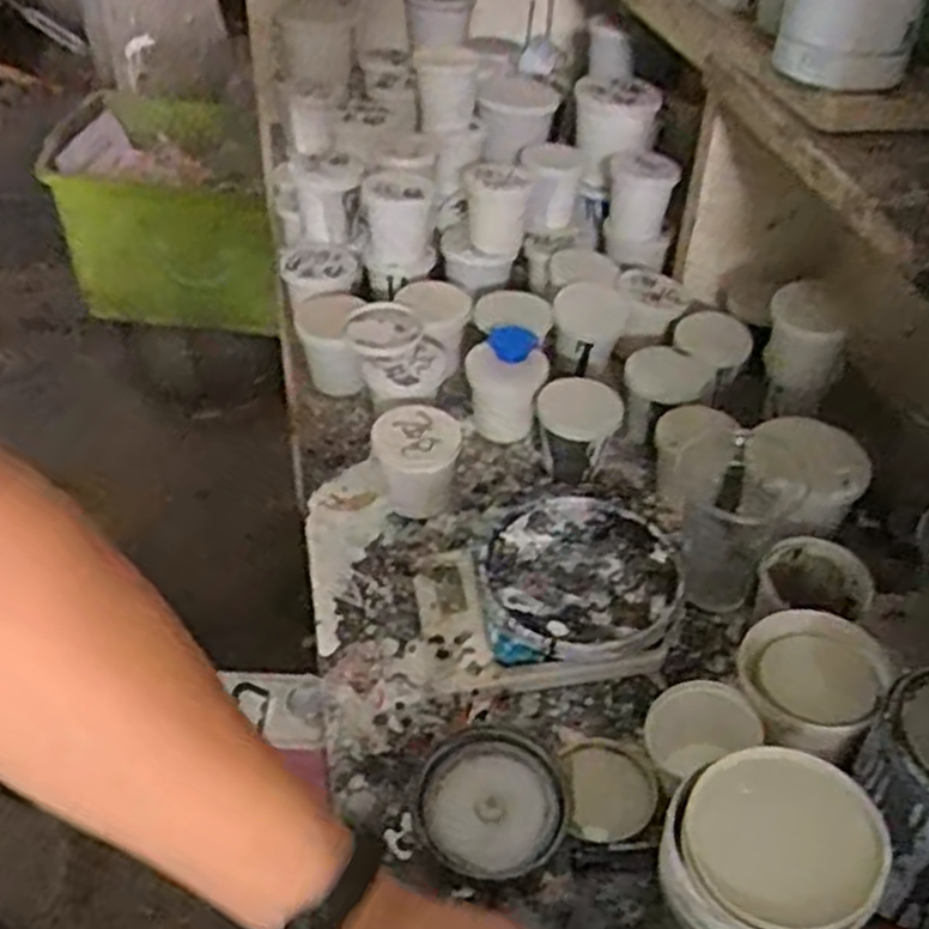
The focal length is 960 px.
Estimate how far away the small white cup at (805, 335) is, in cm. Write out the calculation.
Edges: (809, 280), (792, 403)
Real size ≈ 11.3 cm
Apparent size = √((809 - 792)² + (403 - 280)²) = 124 px
Depth = focal length · real size / apparent size = 960 · 11.3 / 124 = 87.5 cm
